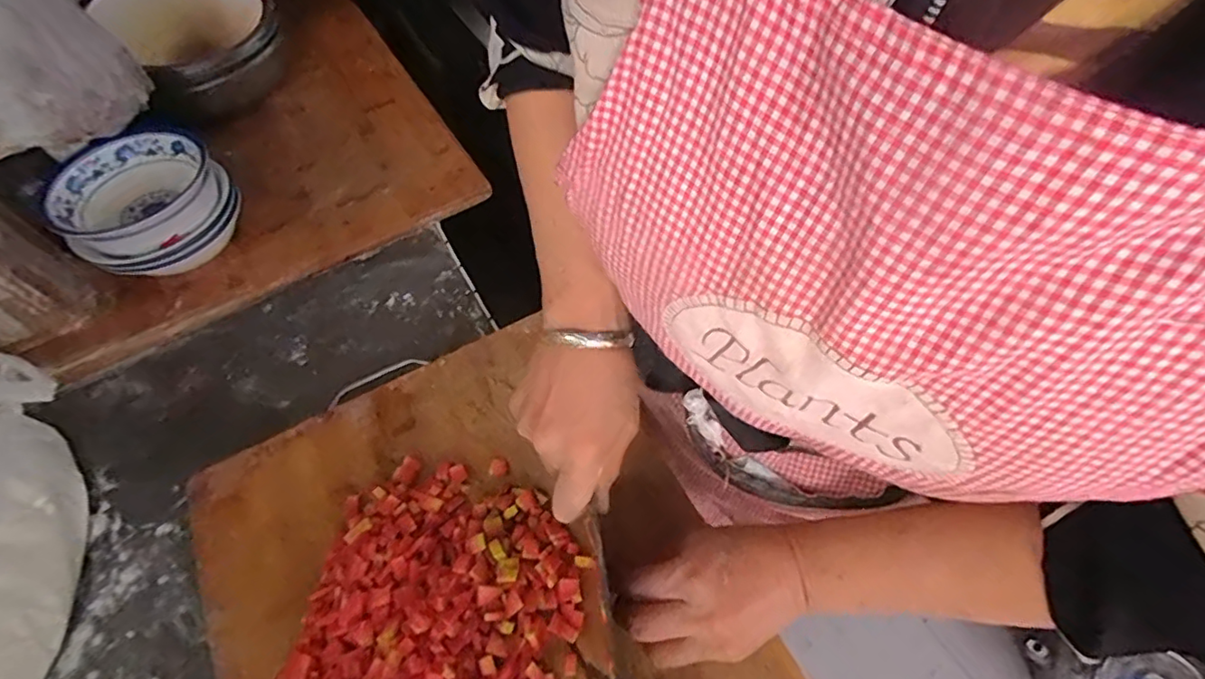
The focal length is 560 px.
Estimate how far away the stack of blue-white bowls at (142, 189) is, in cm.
57.4
